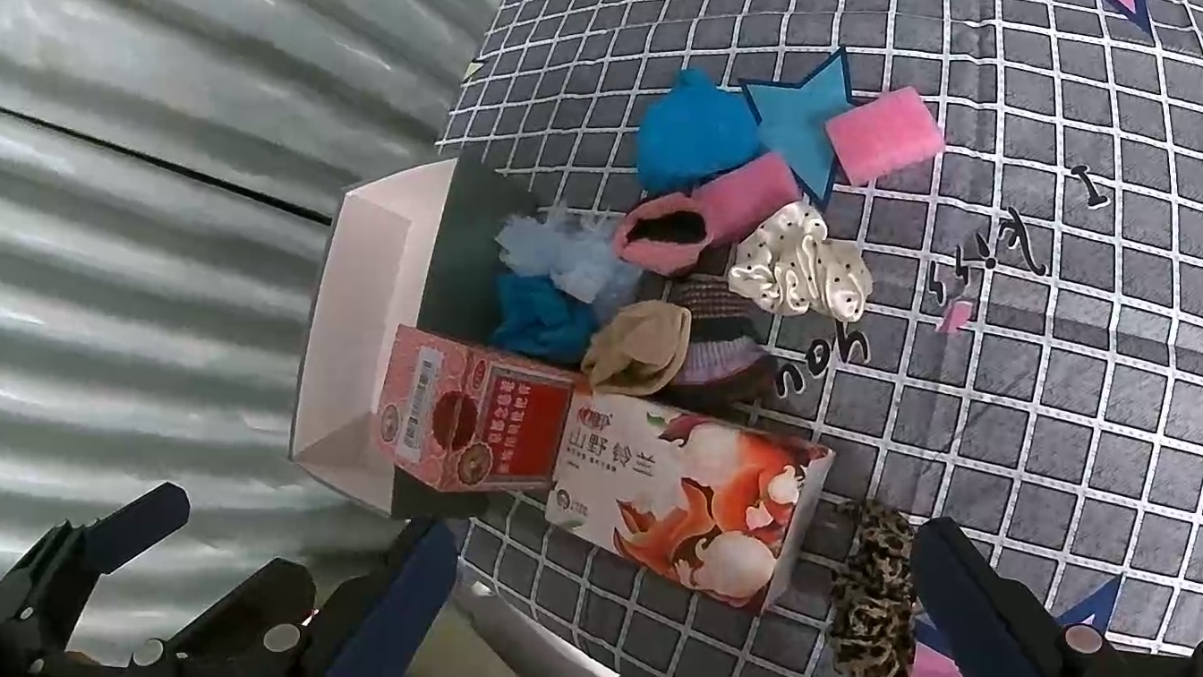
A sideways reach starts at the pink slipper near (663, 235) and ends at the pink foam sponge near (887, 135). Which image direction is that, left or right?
right
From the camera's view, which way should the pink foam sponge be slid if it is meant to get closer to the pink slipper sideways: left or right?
left
